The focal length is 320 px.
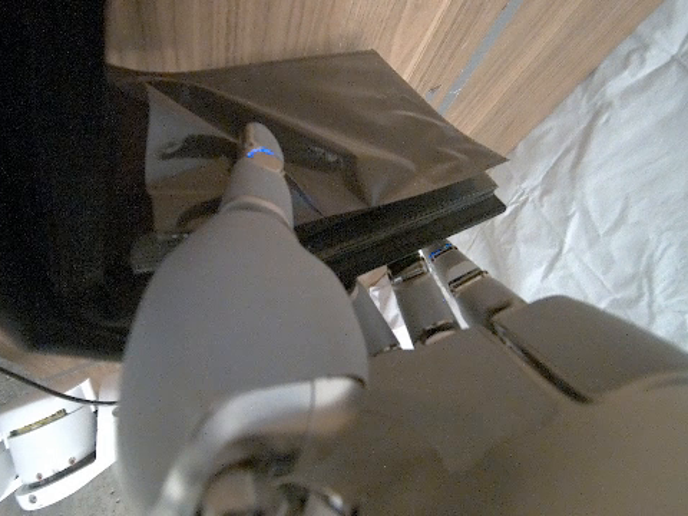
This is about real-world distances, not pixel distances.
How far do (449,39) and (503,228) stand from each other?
39.7 centimetres

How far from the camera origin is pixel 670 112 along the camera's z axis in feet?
1.36

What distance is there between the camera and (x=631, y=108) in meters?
0.44

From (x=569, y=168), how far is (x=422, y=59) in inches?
13.69

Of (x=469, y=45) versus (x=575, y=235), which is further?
(x=575, y=235)

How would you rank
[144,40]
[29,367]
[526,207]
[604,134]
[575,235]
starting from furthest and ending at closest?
[526,207]
[575,235]
[604,134]
[29,367]
[144,40]

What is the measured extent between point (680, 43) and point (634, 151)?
0.11m

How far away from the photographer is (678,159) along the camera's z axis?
0.42m

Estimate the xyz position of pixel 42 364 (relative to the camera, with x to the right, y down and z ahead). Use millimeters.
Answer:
(-363, 118, 353)

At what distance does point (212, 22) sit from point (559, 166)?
52.2 centimetres

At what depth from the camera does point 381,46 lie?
0.25 metres

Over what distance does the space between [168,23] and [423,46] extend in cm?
19.2

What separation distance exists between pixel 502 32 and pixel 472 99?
73 mm

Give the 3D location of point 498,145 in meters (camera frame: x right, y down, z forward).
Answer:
(0.238, -0.160, 0.521)

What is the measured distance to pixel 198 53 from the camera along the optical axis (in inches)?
7.21

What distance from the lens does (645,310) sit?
465 millimetres

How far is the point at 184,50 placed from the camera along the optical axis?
17.8cm

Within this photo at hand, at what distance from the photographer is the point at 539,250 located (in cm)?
55.4

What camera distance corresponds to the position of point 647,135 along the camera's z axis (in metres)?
0.43

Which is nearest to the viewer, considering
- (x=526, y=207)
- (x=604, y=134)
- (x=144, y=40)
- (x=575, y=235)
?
(x=144, y=40)

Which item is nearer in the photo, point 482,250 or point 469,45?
point 469,45

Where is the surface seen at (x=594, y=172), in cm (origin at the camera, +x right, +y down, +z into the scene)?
(35.0, -10.9, 47.8)
